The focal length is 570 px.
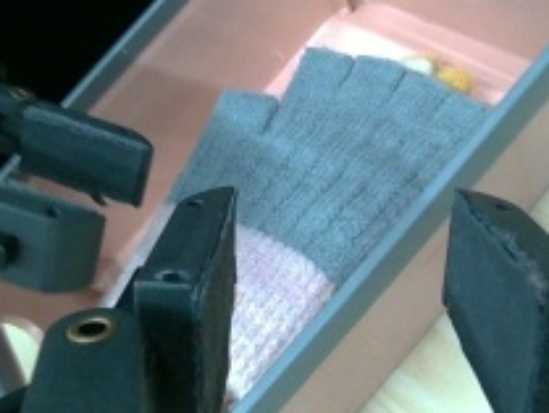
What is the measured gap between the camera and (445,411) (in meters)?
0.225

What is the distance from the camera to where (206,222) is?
8.7cm

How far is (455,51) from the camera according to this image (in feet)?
0.961

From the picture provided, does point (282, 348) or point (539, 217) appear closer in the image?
point (282, 348)

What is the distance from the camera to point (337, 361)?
0.630ft

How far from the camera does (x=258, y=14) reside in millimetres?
318

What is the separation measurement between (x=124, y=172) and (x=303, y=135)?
8.5cm

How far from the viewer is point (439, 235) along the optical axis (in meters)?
0.189

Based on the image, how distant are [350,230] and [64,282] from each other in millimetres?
98

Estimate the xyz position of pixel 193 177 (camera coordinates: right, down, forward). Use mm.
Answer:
(-34, -12, 239)

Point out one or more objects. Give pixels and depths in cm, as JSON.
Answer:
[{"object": "glove", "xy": [348, 138], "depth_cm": 23.1}]

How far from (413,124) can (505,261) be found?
16.1 centimetres

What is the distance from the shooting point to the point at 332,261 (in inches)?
7.63

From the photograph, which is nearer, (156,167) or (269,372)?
(269,372)

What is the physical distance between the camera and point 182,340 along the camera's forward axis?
7.1 centimetres

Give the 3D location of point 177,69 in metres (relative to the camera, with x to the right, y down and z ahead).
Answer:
(-0.052, -0.074, 0.308)

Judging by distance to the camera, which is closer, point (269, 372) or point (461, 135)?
point (269, 372)

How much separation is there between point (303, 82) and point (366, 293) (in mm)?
121
